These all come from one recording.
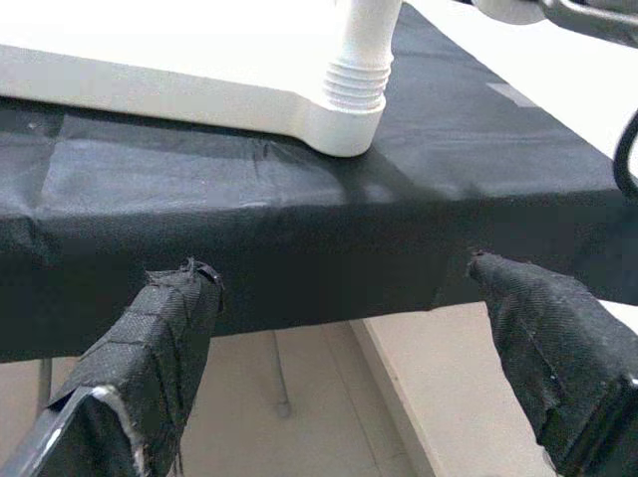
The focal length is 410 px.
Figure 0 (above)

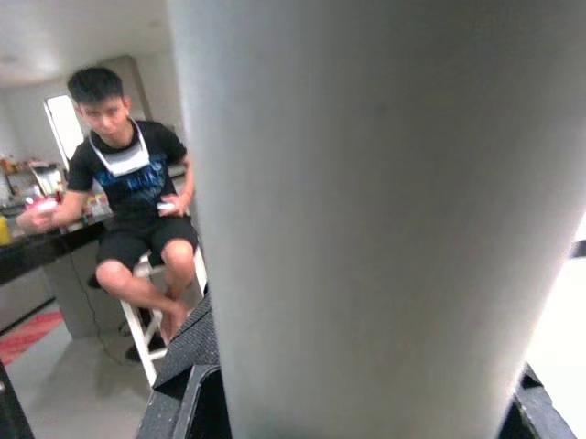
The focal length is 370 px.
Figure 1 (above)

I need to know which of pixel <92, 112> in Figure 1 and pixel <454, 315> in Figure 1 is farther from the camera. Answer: pixel <92, 112> in Figure 1
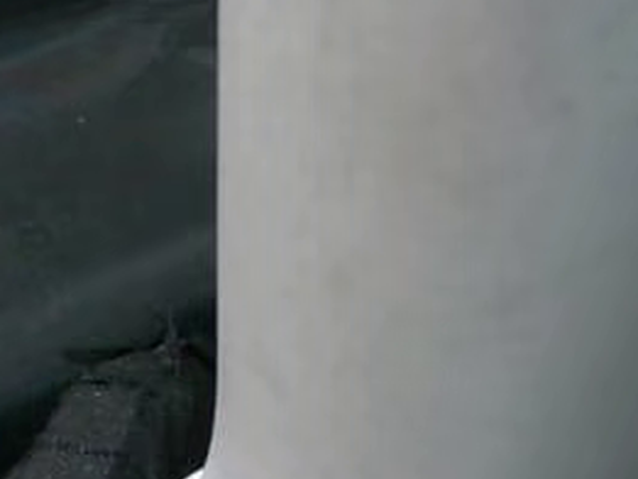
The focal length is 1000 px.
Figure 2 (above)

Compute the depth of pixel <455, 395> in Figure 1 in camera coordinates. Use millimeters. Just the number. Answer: 54
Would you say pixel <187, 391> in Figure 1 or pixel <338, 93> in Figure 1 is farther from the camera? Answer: pixel <187, 391> in Figure 1
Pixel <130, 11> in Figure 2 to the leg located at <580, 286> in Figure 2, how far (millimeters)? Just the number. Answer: 220
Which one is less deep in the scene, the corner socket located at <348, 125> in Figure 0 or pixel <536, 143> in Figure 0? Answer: corner socket located at <348, 125> in Figure 0
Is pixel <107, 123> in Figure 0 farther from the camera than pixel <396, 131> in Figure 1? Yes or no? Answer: yes
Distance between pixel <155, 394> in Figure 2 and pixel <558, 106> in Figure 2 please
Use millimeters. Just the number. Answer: 47
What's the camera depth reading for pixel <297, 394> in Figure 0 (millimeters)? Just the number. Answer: 849
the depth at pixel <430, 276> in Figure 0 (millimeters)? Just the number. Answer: 304
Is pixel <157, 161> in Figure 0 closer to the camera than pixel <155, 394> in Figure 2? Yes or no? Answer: no
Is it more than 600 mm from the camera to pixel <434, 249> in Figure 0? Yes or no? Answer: no
